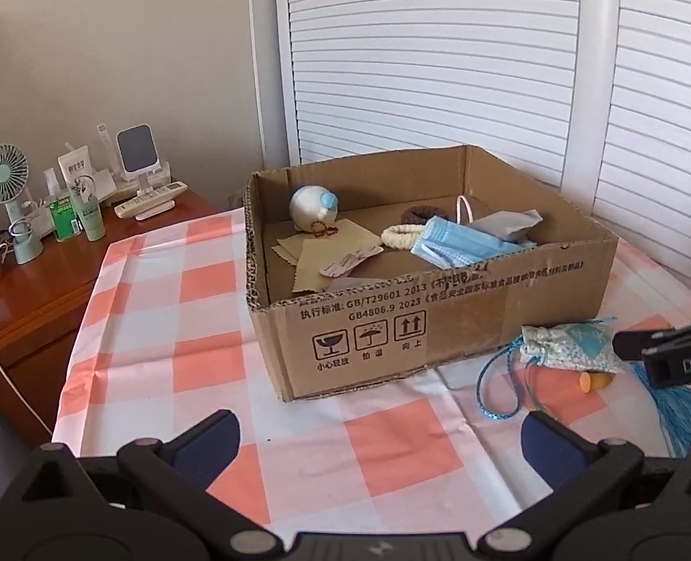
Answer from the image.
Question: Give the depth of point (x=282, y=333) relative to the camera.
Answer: approximately 23.4 cm

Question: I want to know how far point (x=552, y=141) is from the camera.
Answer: approximately 53.7 cm

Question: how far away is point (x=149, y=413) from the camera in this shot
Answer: approximately 26.7 cm

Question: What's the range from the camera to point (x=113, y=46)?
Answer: approximately 73.5 cm

